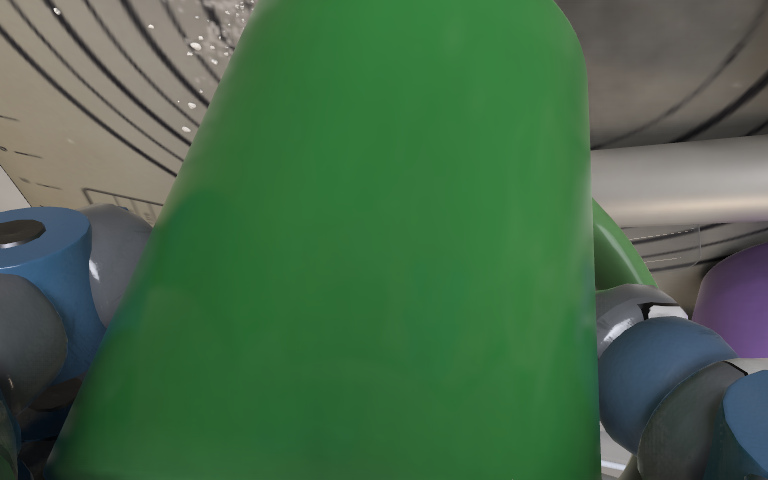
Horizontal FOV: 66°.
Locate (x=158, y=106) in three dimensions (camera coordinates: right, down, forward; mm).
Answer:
(-80, -47, 209)

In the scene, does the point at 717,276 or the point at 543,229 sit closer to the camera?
the point at 543,229

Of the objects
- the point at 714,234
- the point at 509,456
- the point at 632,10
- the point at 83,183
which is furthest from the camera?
the point at 83,183

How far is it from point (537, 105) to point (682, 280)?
0.200 meters

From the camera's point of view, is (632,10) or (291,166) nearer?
(291,166)

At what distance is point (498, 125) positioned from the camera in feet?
0.274

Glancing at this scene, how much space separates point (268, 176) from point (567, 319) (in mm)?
43

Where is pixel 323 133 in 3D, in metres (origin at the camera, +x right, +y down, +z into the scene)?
(-0.008, -0.014, 0.078)

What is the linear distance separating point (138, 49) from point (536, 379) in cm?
16.8

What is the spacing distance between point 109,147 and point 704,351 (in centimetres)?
22.5

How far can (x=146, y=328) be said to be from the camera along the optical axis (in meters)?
0.071

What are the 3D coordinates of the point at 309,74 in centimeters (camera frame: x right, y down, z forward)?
(-1.1, -2.4, 8.6)

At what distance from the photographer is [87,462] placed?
0.063m

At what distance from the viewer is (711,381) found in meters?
0.081

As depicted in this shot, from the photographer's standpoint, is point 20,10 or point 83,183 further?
point 83,183

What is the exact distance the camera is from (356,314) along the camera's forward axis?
0.064m

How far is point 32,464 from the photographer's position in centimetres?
8.9

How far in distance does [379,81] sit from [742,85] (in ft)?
0.411

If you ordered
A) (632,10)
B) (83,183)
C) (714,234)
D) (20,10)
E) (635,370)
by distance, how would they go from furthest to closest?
(83,183) > (714,234) > (20,10) > (632,10) > (635,370)

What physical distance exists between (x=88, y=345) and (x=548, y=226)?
2.83 inches

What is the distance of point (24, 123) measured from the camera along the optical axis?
0.763 feet

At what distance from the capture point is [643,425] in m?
0.089

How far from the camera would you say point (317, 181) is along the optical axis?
0.074 meters
